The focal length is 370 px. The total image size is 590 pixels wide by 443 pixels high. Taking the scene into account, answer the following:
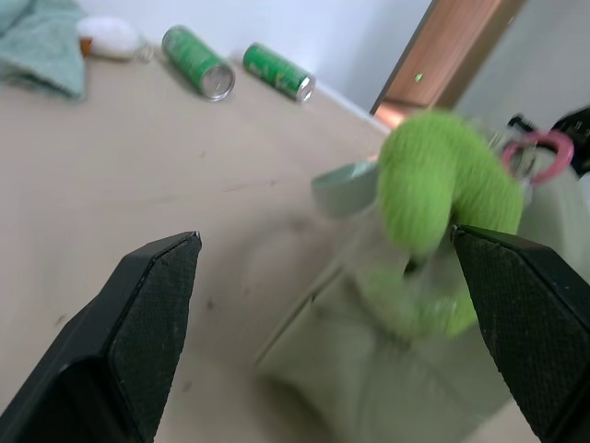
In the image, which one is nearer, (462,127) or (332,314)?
(462,127)

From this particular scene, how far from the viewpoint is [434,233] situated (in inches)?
3.94

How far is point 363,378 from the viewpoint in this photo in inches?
6.00

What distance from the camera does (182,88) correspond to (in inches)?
18.89

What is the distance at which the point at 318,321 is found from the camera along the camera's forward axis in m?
0.158

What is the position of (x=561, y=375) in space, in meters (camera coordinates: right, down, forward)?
(0.045, 0.026, 0.061)

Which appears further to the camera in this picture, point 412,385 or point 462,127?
point 412,385

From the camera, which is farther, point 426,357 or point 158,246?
point 426,357

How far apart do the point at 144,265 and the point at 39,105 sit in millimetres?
320

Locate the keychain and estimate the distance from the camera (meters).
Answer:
(441,186), 0.100 meters

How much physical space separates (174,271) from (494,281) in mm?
73

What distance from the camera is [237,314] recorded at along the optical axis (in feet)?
0.725

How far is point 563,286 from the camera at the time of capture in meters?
0.065

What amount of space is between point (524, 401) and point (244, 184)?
30.2 cm

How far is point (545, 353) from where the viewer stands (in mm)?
64

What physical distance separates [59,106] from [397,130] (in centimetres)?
32.9

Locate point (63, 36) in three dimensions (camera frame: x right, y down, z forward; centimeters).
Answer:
(-24.8, -19.7, 38.4)

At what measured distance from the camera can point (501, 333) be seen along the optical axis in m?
0.078
